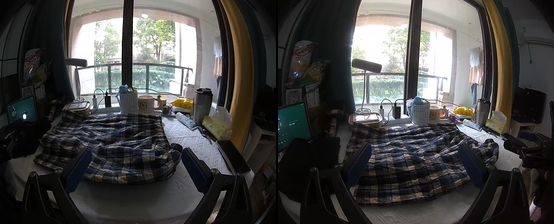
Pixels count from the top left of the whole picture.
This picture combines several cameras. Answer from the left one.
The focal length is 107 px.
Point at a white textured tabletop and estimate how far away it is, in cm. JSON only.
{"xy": [186, 138], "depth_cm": 34.8}
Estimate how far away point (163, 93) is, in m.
2.13
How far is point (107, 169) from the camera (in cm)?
20.8
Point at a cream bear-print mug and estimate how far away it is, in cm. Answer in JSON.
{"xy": [147, 104], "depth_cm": 56.2}
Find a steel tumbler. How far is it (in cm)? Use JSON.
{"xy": [202, 107], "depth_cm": 37.3}
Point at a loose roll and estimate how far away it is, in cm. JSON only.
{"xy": [171, 155], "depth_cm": 21.9}
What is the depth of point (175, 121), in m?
0.47
